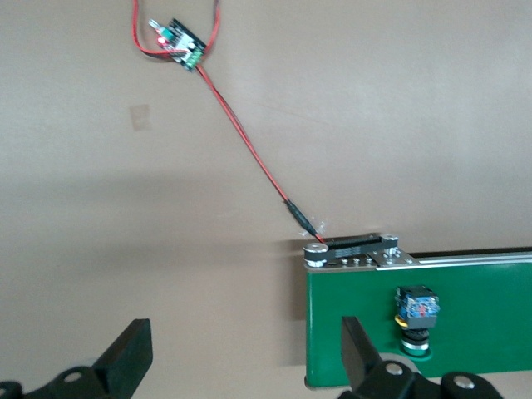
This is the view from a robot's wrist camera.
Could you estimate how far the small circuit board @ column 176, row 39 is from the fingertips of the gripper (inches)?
12.9 inches
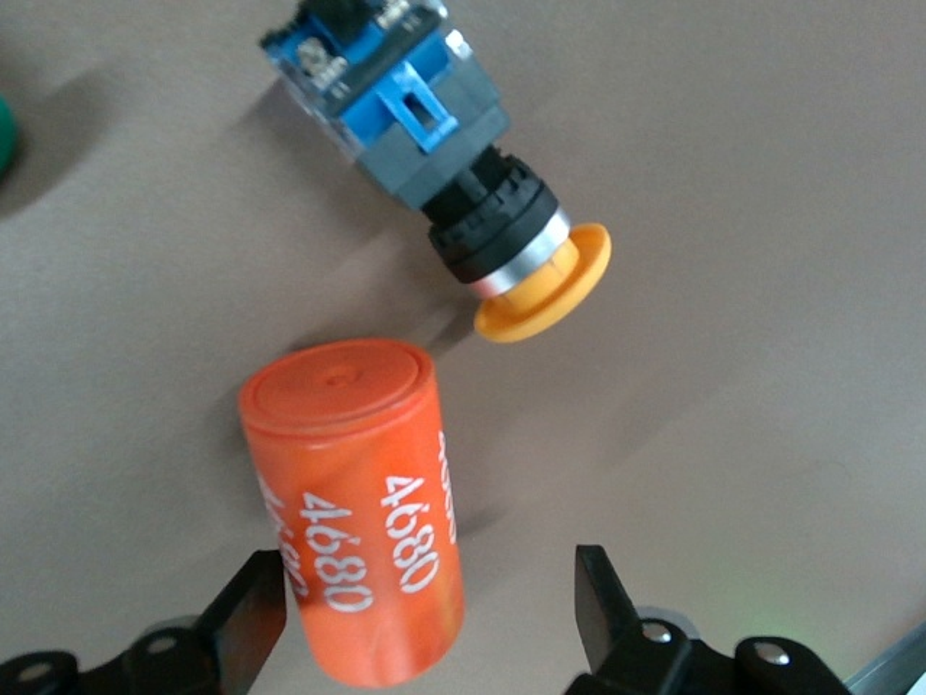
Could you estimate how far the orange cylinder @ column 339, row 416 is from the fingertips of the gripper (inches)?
2.8 inches
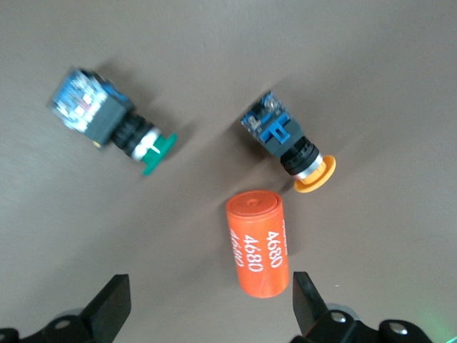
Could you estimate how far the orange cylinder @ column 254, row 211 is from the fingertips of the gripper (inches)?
2.5 inches
